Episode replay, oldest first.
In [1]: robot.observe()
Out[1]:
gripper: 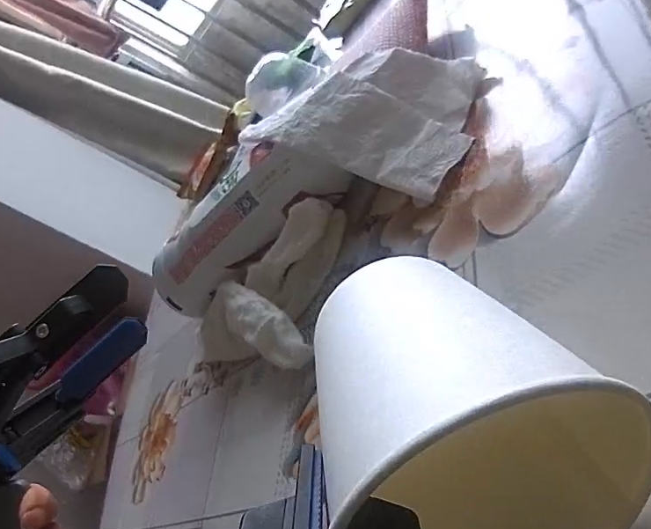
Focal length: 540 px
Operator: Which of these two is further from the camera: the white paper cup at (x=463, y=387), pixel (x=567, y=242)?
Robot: pixel (x=567, y=242)
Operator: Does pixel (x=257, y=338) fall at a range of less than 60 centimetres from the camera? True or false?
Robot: true
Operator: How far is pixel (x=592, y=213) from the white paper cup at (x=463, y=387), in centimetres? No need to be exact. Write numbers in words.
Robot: ten centimetres
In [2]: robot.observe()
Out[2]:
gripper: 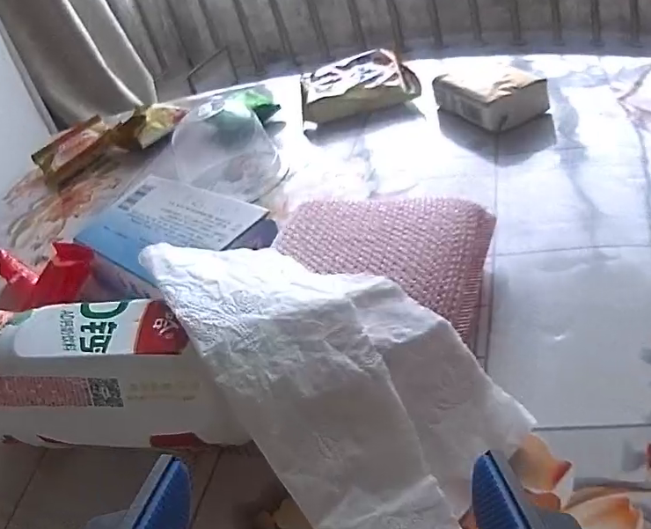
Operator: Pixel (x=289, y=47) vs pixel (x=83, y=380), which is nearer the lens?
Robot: pixel (x=83, y=380)
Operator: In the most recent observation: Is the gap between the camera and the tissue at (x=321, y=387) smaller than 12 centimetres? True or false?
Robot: false
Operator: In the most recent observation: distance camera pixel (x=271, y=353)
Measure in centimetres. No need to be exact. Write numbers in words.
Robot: sixteen centimetres
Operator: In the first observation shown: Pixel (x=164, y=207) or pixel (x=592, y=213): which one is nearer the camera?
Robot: pixel (x=592, y=213)
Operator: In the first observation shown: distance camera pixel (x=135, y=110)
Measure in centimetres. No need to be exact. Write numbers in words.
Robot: one hundred thirty-eight centimetres
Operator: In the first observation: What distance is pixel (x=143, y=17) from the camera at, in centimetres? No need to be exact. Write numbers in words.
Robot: two hundred fifteen centimetres
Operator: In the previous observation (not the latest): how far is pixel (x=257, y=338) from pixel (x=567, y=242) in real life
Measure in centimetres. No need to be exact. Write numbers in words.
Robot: seventeen centimetres
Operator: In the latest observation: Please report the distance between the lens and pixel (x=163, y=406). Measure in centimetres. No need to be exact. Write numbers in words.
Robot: seventeen centimetres
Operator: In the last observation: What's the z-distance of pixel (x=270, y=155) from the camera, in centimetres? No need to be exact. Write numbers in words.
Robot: thirty-seven centimetres
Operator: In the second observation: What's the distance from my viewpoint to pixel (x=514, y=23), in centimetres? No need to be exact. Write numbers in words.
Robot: one hundred seventy-five centimetres
